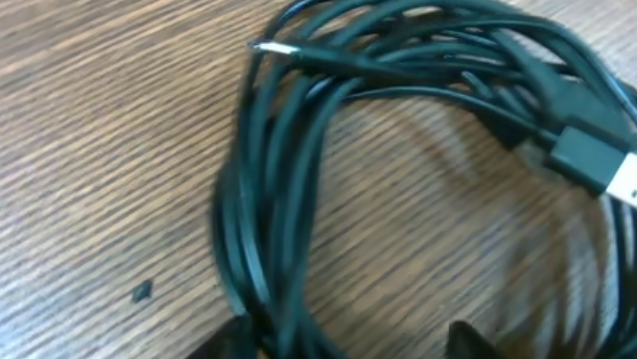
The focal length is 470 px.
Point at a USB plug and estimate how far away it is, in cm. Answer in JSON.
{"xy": [618, 174], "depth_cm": 10.8}
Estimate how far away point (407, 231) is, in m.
0.130
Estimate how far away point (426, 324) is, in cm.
12.5
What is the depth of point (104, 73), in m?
0.119
